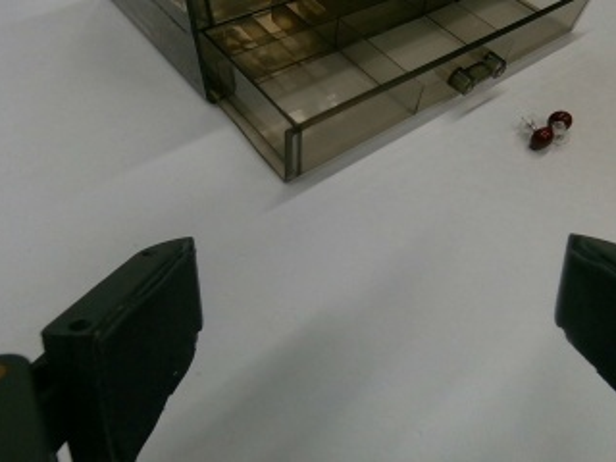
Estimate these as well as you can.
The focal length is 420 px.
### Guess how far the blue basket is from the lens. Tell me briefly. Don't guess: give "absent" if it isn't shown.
absent

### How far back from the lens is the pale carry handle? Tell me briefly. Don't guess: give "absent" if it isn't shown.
absent

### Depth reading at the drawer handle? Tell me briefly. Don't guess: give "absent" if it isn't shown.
Estimated at 0.206 meters.

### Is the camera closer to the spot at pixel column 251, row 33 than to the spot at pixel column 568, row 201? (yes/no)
No

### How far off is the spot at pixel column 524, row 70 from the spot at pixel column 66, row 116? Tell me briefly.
Around 0.247 meters, point to point.

